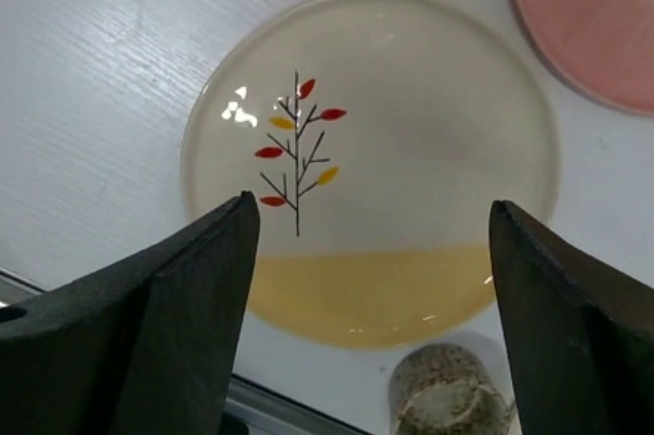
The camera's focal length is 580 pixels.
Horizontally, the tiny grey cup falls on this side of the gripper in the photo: right
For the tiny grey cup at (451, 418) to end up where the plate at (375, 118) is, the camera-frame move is 4.7 cm to the left, 19.4 cm up and 6.1 cm back.
